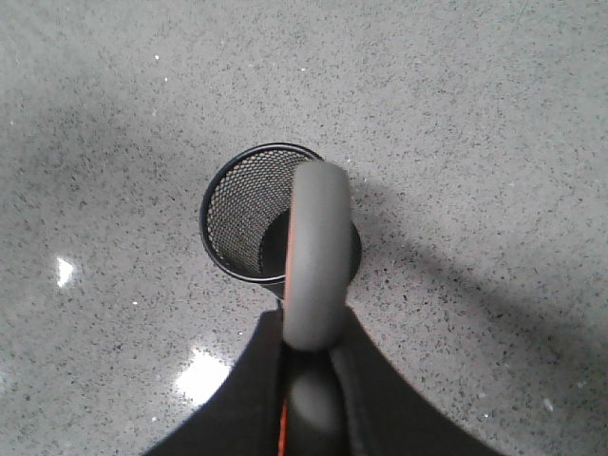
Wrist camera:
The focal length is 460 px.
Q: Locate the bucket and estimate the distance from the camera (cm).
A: <276, 214>, 37.2 centimetres
